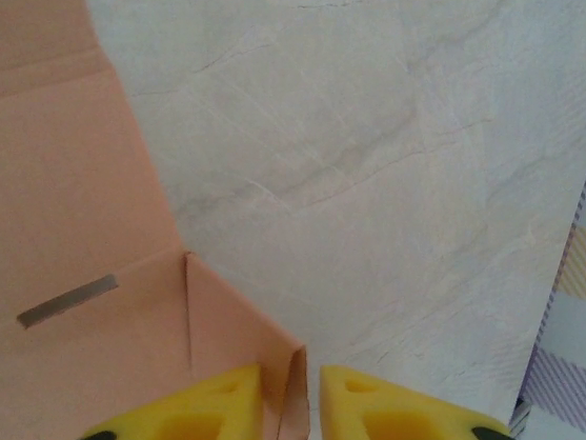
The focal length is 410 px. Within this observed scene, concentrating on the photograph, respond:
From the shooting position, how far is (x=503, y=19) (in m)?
0.23

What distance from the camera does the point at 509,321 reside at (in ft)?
1.33

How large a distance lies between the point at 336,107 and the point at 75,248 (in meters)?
0.11

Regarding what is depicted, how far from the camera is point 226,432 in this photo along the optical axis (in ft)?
0.20

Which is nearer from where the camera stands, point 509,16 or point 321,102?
point 321,102

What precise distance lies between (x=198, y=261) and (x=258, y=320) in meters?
0.05

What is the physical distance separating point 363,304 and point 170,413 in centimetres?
17.1

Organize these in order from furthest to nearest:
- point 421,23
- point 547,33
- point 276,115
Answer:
point 547,33
point 421,23
point 276,115

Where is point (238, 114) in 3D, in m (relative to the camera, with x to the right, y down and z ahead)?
(-0.019, -0.037, 0.143)

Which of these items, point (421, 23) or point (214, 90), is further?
point (421, 23)

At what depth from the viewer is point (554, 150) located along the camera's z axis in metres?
0.34

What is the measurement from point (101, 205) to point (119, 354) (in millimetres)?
53

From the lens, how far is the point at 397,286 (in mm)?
246

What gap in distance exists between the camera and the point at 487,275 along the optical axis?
0.33 meters

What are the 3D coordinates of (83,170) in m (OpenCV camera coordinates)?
(-0.059, -0.014, 0.116)

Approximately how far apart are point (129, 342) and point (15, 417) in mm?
38

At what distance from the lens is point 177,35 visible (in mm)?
122

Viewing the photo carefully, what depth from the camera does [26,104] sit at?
0.10 meters

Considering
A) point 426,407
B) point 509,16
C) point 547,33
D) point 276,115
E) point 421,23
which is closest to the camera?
point 426,407

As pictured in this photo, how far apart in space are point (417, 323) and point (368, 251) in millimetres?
93

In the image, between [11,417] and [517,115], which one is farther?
[517,115]

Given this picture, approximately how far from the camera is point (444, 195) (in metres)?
0.25

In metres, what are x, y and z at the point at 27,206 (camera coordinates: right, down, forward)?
(-0.071, -0.004, 0.109)
